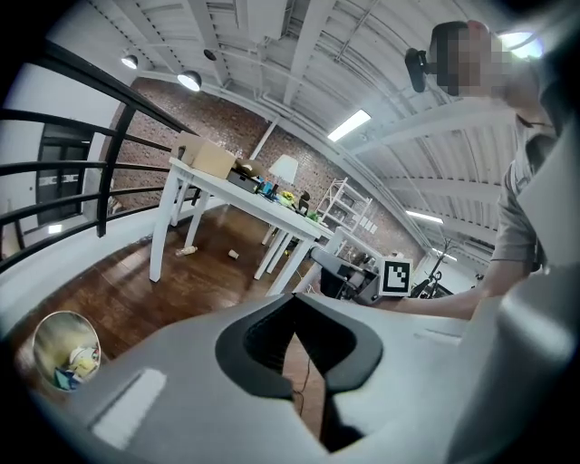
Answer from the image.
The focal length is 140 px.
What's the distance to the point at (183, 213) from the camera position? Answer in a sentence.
The point at (183, 213) sits 148 cm from the camera.
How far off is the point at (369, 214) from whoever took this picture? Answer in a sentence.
The point at (369, 214) sits 410 cm from the camera.
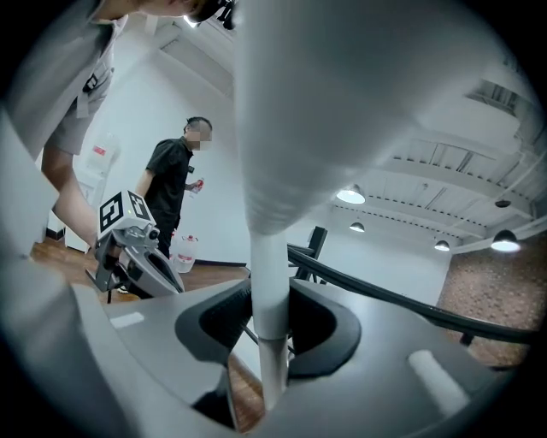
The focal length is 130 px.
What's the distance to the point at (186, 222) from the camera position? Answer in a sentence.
The point at (186, 222) sits 172 cm from the camera.
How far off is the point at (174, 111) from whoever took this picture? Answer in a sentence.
The point at (174, 111) sits 118 cm from the camera.
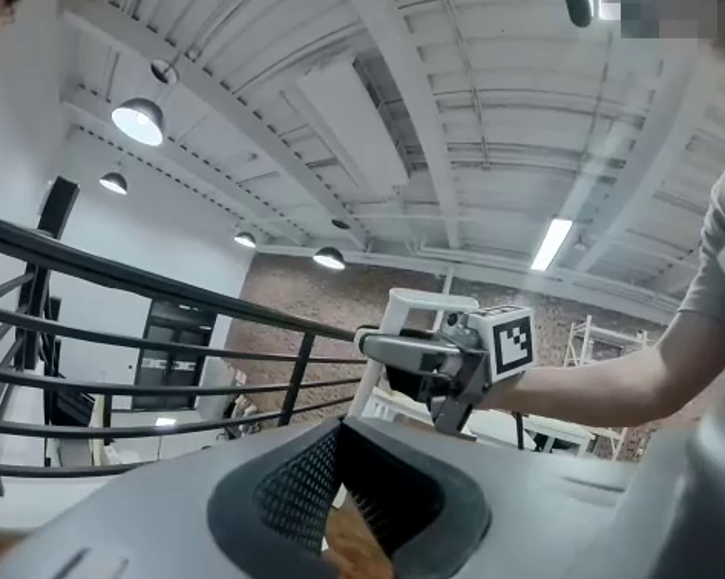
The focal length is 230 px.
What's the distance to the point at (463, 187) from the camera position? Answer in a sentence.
The point at (463, 187) sits 272 cm from the camera.
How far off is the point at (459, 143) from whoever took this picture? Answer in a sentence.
The point at (459, 143) sits 209 cm from the camera.
